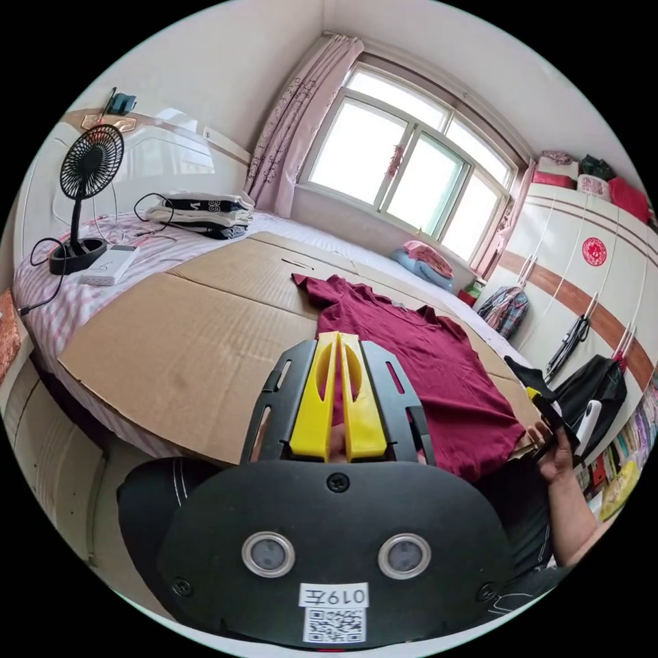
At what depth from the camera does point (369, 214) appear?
2.37 metres

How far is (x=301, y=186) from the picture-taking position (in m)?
2.08

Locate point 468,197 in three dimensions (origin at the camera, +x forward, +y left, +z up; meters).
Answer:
(2.391, -2.450, 2.415)

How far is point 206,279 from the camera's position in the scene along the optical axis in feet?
1.32

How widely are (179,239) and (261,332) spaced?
65.5 cm

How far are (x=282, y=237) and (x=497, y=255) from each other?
387.5 centimetres

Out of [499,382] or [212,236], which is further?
[212,236]

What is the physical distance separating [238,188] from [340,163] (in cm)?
153.2

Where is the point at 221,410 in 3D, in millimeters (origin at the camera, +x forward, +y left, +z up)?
(190, 125, -87)

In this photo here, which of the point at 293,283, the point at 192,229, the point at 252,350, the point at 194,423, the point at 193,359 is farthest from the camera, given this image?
the point at 192,229

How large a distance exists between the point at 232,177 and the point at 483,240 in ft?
14.15

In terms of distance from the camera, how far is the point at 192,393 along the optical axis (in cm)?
18.9

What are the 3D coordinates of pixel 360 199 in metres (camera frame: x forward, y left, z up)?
(2.514, -0.464, 2.038)

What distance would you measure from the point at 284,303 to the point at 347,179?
116.07 inches

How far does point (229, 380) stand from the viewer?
0.746 feet

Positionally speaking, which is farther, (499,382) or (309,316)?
(499,382)

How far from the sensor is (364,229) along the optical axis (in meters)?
2.49

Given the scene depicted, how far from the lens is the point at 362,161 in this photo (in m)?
2.17

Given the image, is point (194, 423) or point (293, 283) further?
point (293, 283)

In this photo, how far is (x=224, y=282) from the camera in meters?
0.42

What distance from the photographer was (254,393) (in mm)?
228

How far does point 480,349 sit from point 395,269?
139.1cm

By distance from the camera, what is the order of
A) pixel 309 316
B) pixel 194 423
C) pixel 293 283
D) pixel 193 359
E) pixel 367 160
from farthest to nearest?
pixel 367 160 > pixel 293 283 > pixel 309 316 > pixel 193 359 > pixel 194 423
